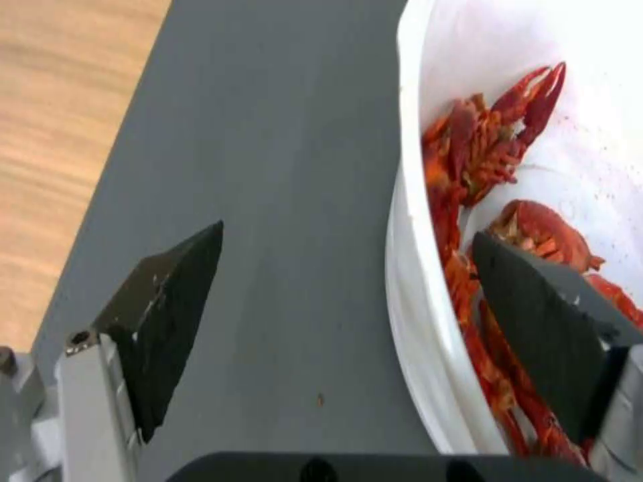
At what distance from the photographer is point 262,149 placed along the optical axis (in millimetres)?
195

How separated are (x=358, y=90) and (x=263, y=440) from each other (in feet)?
0.543

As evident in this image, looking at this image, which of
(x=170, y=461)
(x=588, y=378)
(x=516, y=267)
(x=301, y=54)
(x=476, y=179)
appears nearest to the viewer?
(x=588, y=378)

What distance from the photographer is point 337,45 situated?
0.222 m

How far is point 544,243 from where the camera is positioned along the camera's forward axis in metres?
0.160

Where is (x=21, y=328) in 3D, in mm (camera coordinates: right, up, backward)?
(-145, -30, -157)

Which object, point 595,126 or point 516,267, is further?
point 595,126

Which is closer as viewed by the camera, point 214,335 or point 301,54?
point 214,335

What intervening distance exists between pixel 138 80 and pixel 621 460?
0.247 meters

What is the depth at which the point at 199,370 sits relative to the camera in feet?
0.524

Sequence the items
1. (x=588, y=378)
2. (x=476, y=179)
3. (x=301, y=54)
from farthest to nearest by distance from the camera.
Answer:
(x=301, y=54) → (x=476, y=179) → (x=588, y=378)

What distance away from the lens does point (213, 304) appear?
0.552 ft

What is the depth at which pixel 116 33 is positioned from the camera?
0.682 ft

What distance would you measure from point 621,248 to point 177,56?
28.0 cm

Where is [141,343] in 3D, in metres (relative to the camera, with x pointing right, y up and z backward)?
(-0.043, -0.018, -0.078)

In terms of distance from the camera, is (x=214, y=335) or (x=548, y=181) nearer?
(x=214, y=335)

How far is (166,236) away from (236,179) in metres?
0.044

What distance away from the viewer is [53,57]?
0.199 meters

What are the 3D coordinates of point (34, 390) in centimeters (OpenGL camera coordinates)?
(-6.4, -2.5, -7.2)

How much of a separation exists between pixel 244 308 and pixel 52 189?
11.7 centimetres

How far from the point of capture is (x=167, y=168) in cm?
18.5

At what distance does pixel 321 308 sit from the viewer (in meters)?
0.174

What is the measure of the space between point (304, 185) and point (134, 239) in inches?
3.73
